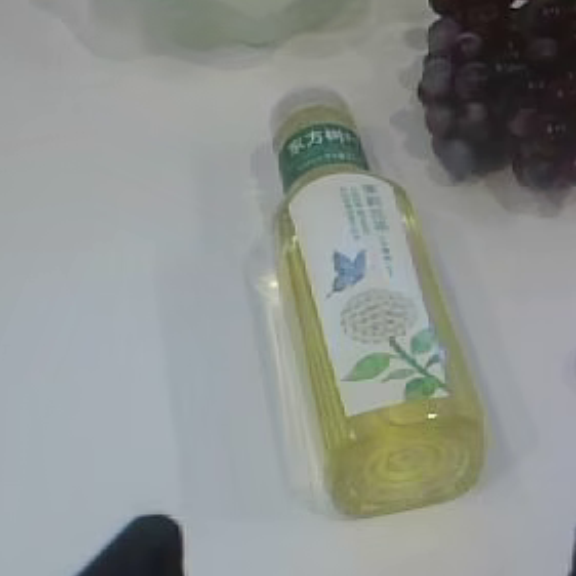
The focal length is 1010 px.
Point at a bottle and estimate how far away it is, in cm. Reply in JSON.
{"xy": [400, 413], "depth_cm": 34.3}
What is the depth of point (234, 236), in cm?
47.9
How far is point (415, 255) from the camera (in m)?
0.394
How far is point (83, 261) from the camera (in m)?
0.470
